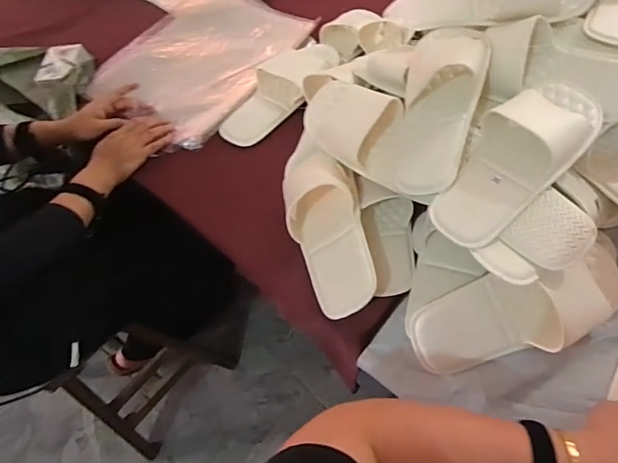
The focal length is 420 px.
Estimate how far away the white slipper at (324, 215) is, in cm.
60.8
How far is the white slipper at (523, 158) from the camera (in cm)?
52.5
